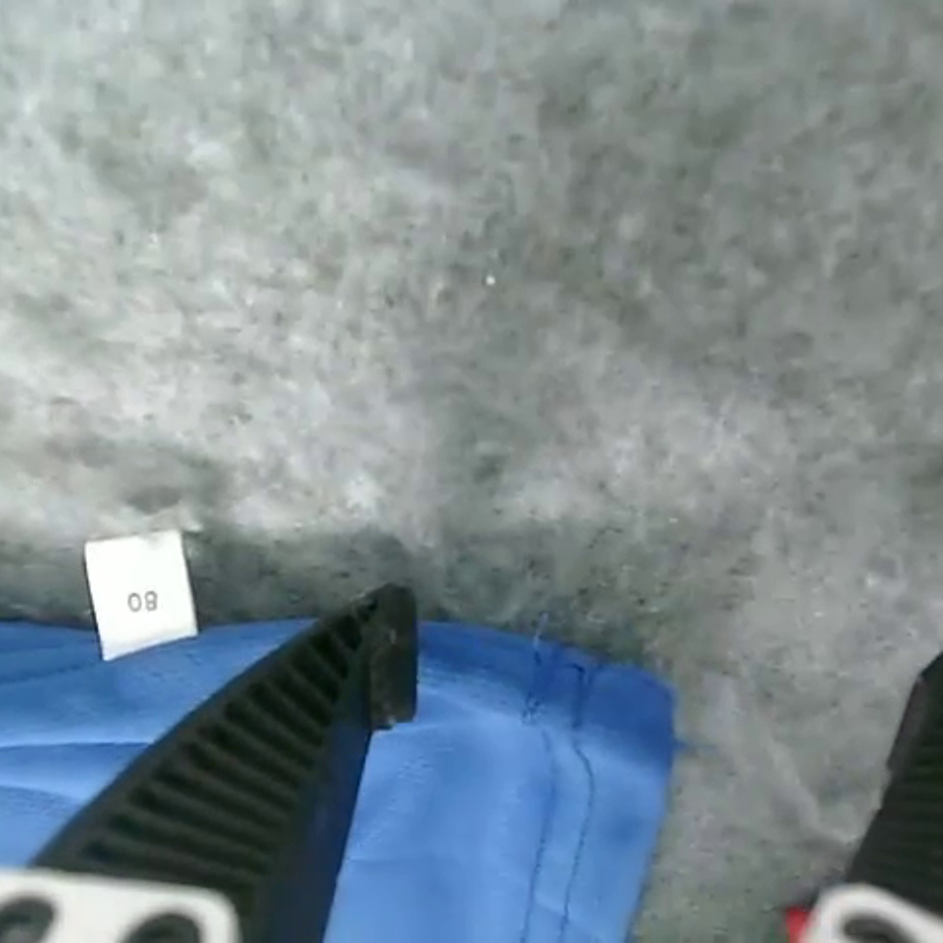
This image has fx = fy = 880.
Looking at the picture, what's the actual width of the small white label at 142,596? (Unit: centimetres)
1.5 cm wide.
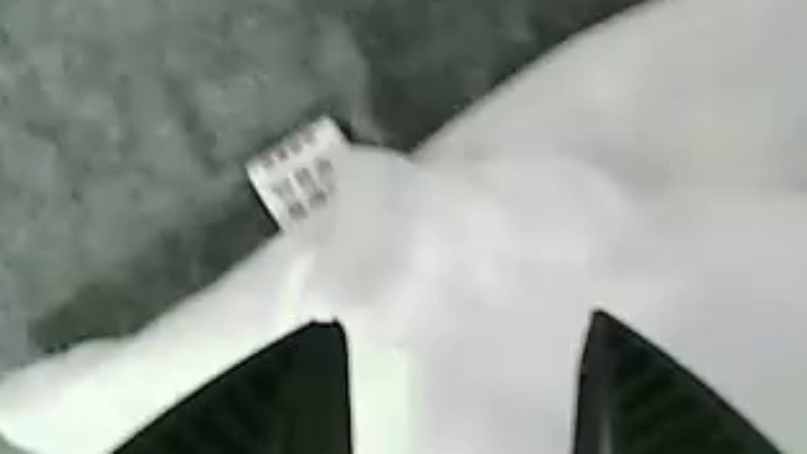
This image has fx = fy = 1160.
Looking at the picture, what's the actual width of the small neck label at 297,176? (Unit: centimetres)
1.4 cm wide.
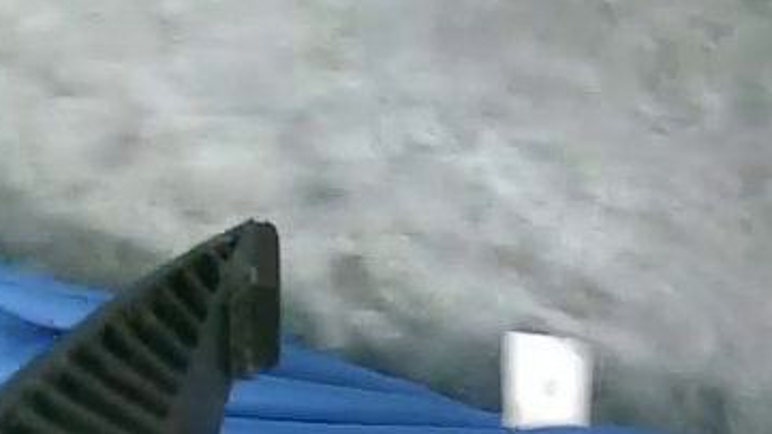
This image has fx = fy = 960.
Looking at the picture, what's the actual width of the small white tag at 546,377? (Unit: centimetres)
1.7 cm wide.
